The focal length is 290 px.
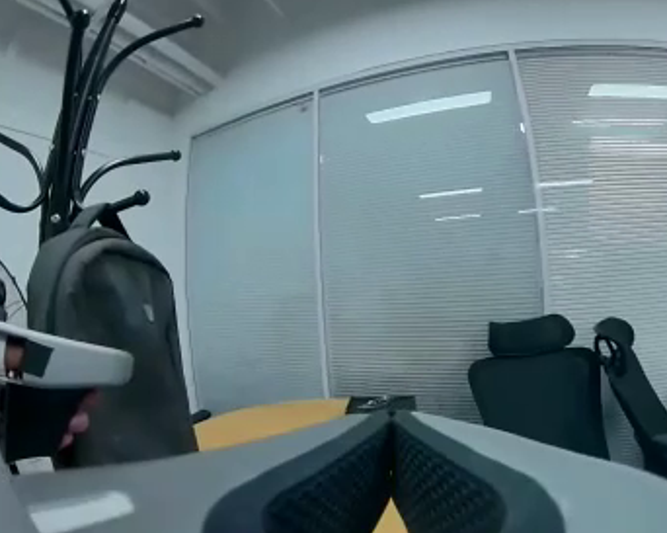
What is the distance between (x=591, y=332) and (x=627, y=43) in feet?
4.620

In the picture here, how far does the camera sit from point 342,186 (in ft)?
4.709

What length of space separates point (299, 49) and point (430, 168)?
1.177 m

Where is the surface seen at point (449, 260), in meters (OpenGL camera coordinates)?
(0.491, 0.026, -1.187)

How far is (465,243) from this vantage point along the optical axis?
3.801 feet

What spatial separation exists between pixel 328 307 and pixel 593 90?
163.0cm

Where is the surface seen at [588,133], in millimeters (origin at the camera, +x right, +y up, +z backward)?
(1059, 590, -908)

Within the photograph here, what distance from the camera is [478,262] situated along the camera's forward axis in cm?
112.9

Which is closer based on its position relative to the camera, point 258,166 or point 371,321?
point 371,321

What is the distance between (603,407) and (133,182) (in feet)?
9.011

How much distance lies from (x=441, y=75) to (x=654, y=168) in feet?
3.544

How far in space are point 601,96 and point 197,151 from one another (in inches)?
93.80

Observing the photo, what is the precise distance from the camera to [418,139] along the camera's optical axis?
4.169 ft

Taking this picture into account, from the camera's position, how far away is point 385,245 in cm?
132.3

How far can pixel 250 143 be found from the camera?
1736 mm

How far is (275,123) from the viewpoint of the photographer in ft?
5.438

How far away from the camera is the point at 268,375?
1597 mm

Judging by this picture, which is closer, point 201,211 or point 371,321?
point 371,321

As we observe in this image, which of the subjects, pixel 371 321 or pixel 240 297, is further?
pixel 240 297

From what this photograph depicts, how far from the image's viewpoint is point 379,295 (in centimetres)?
132.6

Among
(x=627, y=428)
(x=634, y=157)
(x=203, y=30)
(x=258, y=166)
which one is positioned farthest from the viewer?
(x=203, y=30)

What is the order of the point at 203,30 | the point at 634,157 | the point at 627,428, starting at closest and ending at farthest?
the point at 627,428 < the point at 634,157 < the point at 203,30

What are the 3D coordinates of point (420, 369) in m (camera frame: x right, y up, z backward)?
(0.374, -0.463, -1.223)
